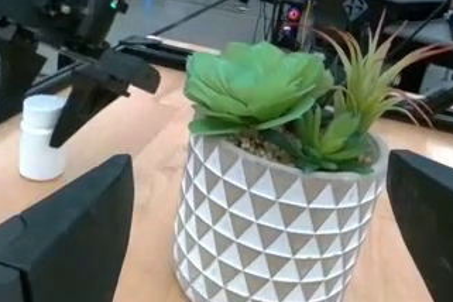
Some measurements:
Please estimate the real-world length of the plant at <257, 86>, taking its longest visible dimension. (Unit: inches)

3.7

